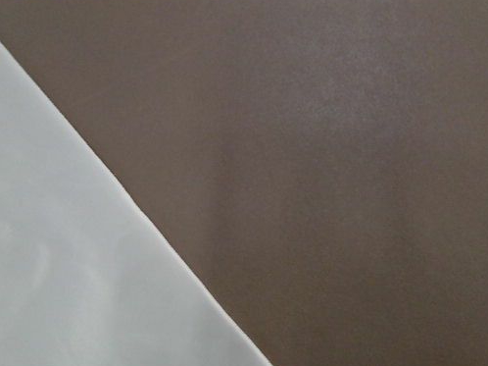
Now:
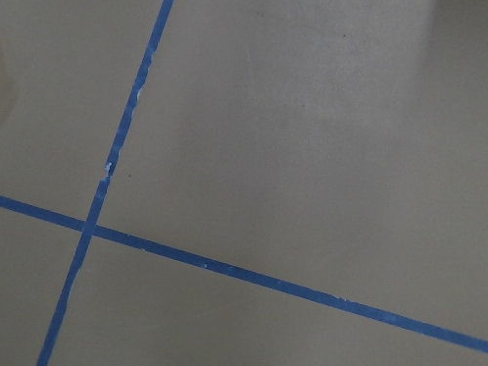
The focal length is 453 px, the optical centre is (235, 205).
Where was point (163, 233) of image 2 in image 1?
out of view
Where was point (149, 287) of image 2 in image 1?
[73, 41]
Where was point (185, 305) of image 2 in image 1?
[141, 53]
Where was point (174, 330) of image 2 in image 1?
[127, 97]
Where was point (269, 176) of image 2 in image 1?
out of view
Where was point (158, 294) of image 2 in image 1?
[90, 49]
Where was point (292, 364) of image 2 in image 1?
[369, 100]
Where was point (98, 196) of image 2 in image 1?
out of view
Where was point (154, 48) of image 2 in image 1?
out of view
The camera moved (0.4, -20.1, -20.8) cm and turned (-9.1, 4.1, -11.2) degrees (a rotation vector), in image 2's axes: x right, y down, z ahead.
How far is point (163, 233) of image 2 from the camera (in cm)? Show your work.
Match in image 1: out of view, so can't triangulate
Depth ≈ 41.3 cm
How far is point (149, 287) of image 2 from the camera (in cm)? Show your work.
Match in image 1: (73, 41)
Lens distortion: small
Without the rotation = (73, 41) rotated by (9.1, -4.1, 11.2) degrees = (67, -88)
Disparity in y = -88 − 287 = -375 px
Pixels from centre = -88 − 205 = -293 px
Depth = (focal length × move down − pixels from centre × move ahead) ÷ disparity = (453 × (-20.1) − (-293) × (-20.8)) ÷ (-375) = (-9105.3 − 6094.4) ÷ (-375) = -15199.7 ÷ (-375) = 40.5 cm
